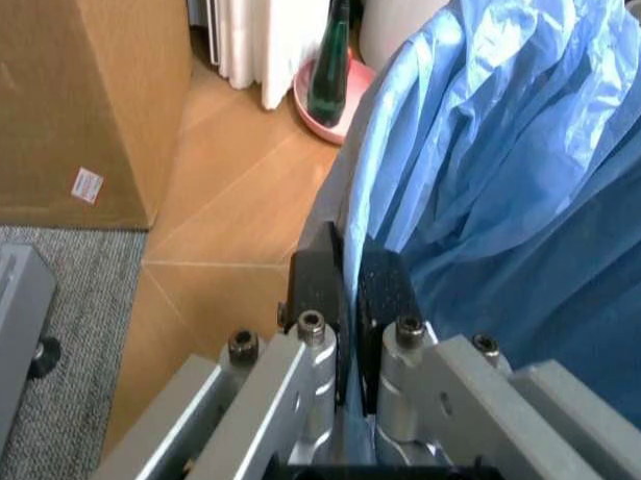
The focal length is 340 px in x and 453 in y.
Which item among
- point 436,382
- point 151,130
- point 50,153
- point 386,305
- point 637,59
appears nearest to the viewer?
point 436,382

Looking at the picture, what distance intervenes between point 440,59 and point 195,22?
706mm

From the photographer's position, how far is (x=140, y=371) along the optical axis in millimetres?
428

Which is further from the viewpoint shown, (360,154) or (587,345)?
(587,345)

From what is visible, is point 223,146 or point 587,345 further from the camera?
point 223,146

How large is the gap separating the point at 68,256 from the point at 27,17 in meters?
0.26

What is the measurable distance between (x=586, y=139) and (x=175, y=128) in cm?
58.6

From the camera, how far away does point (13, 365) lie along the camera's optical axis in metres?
0.35

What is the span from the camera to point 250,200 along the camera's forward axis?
0.58 m

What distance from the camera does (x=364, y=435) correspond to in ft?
0.36

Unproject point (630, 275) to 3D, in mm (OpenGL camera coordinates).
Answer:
(179, -15, -198)

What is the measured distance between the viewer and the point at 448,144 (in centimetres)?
17.6

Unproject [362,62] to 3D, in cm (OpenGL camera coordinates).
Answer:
(10.2, 32.8, -83.5)

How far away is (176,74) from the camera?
1.926ft

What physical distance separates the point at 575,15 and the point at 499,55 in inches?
1.43

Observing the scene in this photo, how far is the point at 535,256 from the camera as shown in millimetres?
218

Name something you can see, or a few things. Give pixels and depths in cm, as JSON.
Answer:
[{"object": "bag", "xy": [502, 190], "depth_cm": 19.8}]

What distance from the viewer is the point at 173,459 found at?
6.6cm
